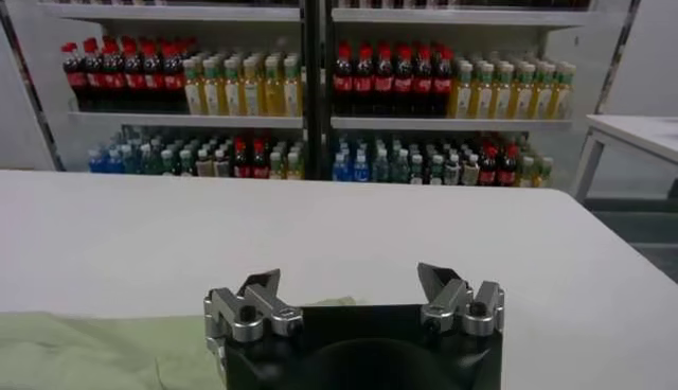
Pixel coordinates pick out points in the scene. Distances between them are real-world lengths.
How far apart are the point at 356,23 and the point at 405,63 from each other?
32.3 centimetres

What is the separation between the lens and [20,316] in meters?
0.337

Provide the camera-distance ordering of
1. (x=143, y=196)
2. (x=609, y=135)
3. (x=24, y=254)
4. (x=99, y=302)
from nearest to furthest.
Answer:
(x=99, y=302) < (x=24, y=254) < (x=143, y=196) < (x=609, y=135)

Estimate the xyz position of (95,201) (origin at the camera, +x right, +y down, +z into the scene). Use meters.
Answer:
(-0.386, 0.004, 0.545)

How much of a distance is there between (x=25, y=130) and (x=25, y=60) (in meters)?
1.148

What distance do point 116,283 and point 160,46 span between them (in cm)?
123.3

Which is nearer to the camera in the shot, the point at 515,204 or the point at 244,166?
the point at 515,204

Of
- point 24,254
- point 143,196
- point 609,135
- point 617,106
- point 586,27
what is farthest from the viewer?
point 617,106

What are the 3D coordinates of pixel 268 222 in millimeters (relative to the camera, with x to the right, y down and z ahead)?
(-107, 33, 505)

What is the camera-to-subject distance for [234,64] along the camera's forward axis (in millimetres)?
1252

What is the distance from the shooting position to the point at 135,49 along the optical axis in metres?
1.273

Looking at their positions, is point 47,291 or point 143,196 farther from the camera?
point 143,196

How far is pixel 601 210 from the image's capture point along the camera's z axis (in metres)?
2.177

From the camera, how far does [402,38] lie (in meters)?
1.420

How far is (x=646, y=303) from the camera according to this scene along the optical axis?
1.233 ft

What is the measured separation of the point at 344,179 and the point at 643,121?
978mm

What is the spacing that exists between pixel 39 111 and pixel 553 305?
1609mm

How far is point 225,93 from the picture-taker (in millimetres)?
1297

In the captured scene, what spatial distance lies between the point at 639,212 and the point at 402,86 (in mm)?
1943

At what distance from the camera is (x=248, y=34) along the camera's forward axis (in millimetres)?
1459

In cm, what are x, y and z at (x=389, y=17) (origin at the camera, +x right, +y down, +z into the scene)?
(15.4, -60.2, 116.0)

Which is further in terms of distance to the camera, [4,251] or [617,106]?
[617,106]

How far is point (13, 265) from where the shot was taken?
409mm
